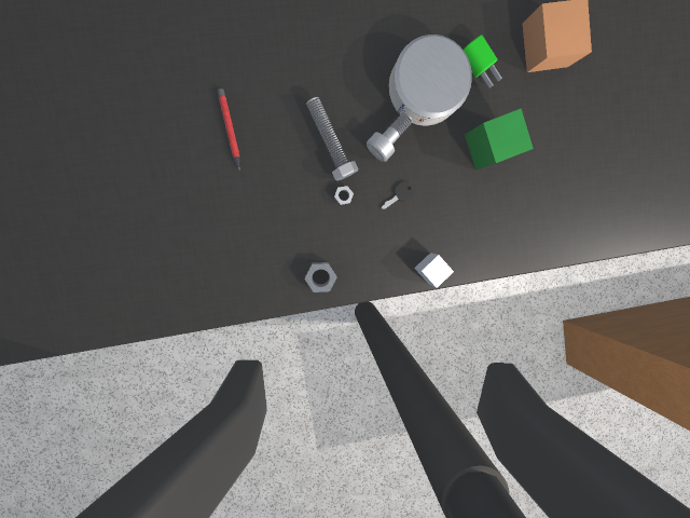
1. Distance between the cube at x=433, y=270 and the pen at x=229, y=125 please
28 centimeters
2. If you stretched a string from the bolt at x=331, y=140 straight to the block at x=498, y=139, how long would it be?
18 centimeters
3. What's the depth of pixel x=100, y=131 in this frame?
36 centimeters
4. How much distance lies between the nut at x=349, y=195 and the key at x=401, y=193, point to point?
6 centimeters
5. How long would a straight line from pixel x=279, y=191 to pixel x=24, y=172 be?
27 centimeters
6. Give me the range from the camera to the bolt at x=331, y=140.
36 centimeters
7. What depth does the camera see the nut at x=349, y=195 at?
38 centimeters
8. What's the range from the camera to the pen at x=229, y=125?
36 centimeters
